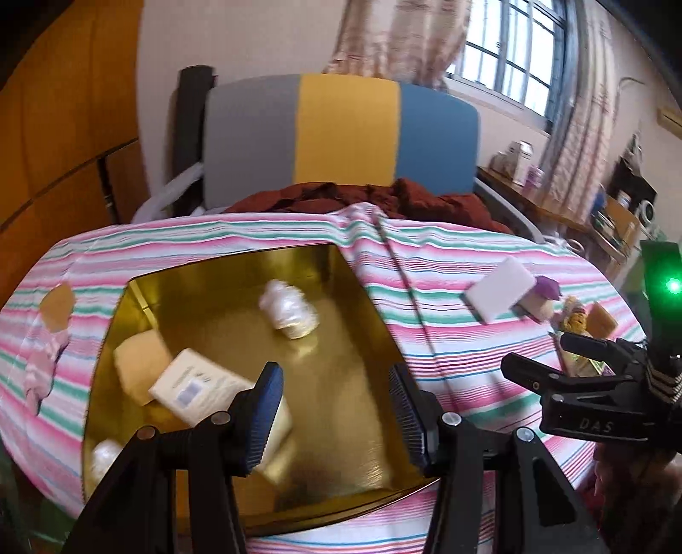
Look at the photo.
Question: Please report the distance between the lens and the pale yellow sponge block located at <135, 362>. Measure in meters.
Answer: The camera sees the pale yellow sponge block located at <135, 362> at a depth of 0.193 meters.

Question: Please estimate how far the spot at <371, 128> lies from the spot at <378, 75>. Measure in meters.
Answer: A string stretched from the spot at <371, 128> to the spot at <378, 75> would measure 0.332 meters.

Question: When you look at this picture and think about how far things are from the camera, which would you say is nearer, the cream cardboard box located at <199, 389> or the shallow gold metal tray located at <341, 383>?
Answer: From the camera's viewpoint, the closer of the cream cardboard box located at <199, 389> and the shallow gold metal tray located at <341, 383> is the cream cardboard box.

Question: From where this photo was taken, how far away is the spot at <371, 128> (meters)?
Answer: In this image, the depth of the spot at <371, 128> is roughly 0.815 meters.

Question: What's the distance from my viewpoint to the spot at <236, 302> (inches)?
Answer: The z-distance from the camera to the spot at <236, 302> is 12.3 inches.

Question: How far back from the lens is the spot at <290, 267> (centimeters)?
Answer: The distance from the camera to the spot at <290, 267> is 33.3 centimeters.

